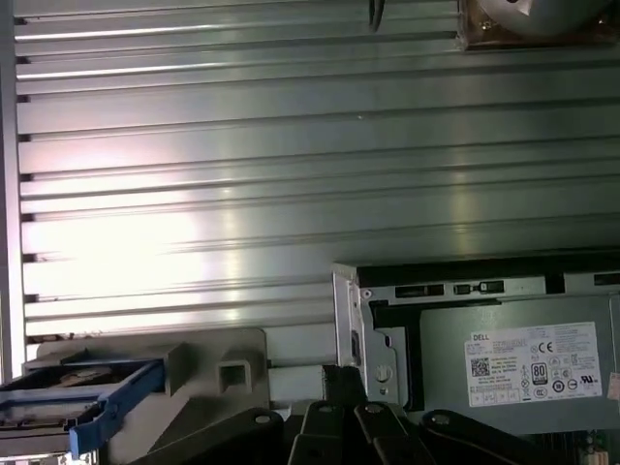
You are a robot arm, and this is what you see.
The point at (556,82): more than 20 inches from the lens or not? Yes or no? No
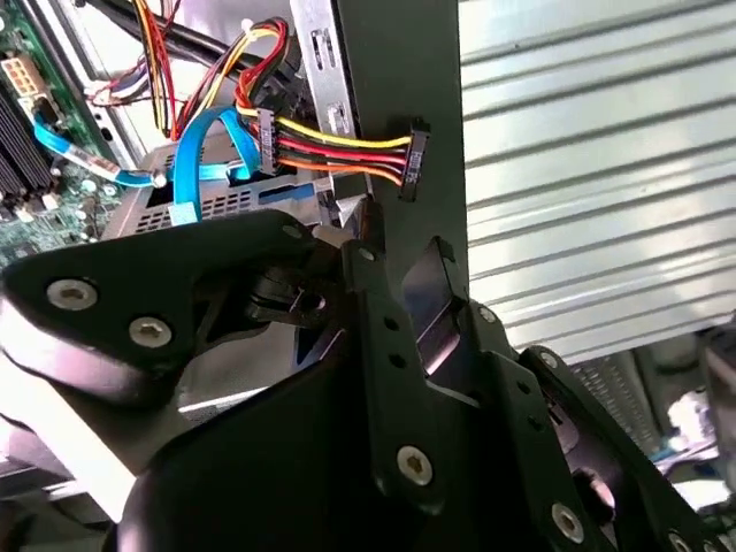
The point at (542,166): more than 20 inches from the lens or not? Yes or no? No
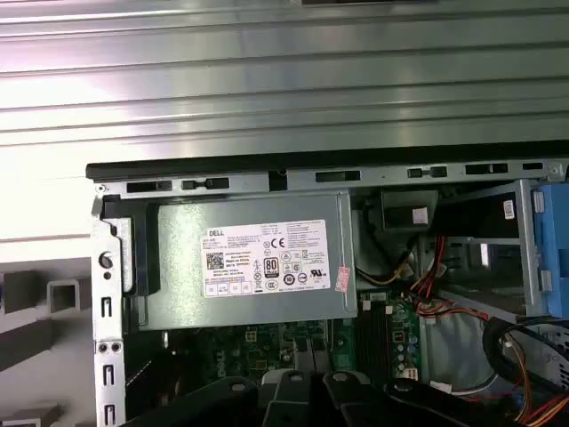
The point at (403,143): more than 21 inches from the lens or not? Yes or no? No
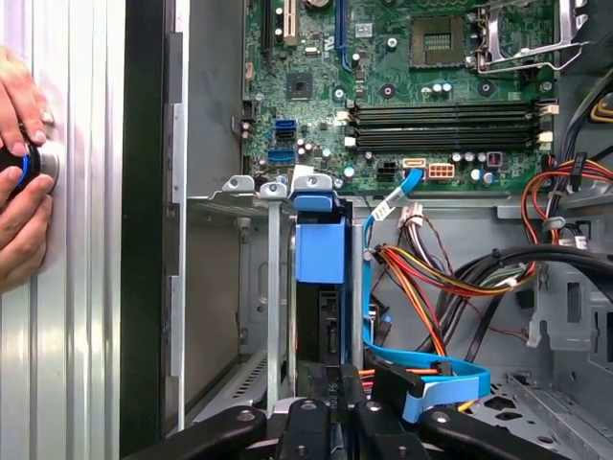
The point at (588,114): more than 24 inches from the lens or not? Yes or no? No
